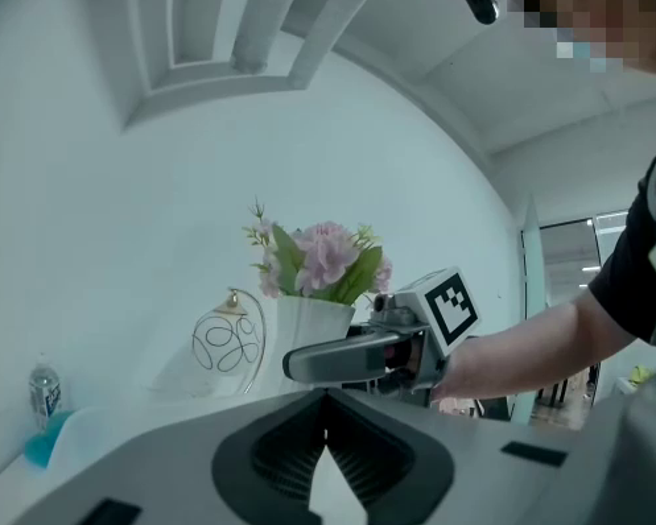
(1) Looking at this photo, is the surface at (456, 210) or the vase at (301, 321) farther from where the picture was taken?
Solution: The surface at (456, 210)
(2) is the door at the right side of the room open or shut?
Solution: Open
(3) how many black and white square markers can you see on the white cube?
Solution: Just one
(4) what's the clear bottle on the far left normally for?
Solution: It's for holding a drink such as water.
